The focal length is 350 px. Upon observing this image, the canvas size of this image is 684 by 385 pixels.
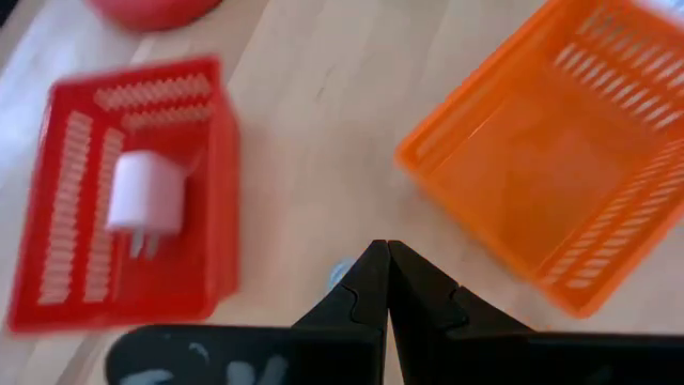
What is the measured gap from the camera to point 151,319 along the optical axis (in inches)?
6.94

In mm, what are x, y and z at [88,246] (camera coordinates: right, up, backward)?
(-163, -32, -217)

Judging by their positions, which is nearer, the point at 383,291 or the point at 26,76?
the point at 383,291

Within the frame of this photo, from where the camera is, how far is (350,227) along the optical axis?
0.735 feet

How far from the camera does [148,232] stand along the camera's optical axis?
0.206m

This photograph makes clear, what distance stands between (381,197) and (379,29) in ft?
0.439

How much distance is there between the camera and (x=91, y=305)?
21.1cm

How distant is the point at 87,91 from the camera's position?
0.216 meters

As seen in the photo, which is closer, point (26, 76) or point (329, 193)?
point (329, 193)

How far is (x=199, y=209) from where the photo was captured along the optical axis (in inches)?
9.39

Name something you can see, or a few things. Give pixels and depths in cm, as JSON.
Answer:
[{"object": "pale pink-white cube", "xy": [144, 193], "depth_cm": 20.0}]

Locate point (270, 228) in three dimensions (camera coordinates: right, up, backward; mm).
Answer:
(-49, -21, -230)

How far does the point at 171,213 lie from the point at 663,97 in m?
0.299

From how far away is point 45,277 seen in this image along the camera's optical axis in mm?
192

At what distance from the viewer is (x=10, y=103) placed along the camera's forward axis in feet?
0.923

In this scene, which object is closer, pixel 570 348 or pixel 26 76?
pixel 570 348

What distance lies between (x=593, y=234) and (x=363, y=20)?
21.5 cm

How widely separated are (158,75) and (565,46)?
0.833 feet
